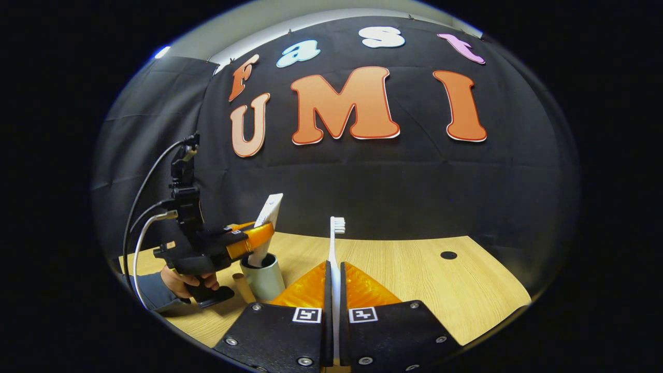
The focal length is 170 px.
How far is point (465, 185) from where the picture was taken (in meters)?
0.401

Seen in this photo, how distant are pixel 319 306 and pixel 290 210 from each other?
591 millimetres

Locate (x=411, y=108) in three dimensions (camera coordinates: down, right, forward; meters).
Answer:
(-0.291, 0.243, 0.411)

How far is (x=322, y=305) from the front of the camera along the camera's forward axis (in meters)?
0.073

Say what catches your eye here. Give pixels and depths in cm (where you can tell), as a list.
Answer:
- cup (262, 277): 22.5 cm
- toothbrush (335, 264)
- desktop (430, 280): 26.6 cm

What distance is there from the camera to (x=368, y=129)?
476mm

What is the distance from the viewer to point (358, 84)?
44.3cm

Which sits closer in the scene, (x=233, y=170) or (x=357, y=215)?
(x=357, y=215)

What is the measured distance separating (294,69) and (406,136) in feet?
1.845

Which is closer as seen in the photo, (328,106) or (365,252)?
(365,252)

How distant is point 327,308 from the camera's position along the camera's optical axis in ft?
0.233

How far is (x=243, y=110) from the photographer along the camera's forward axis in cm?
64.5

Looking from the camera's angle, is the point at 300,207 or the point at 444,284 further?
the point at 300,207

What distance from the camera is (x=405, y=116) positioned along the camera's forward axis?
1.394 ft

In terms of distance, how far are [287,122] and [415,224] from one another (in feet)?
2.031

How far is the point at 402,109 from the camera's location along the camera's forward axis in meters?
0.423

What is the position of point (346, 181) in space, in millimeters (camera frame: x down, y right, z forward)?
(-36, 45, 540)

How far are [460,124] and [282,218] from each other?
77.2cm
